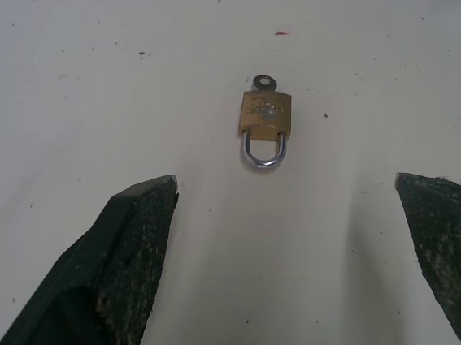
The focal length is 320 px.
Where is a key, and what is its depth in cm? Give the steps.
Position in the image: (263, 83)
Edges: (253, 82), (276, 82)
Apparent size = 276 − 253 = 23 px
True size ≈ 1.2 cm
Depth = focal length × true size / apparent size = 320 × 1.2 / 23 = 16.7 cm
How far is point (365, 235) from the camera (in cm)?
12.8
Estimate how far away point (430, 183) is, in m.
0.09
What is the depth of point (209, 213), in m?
0.13
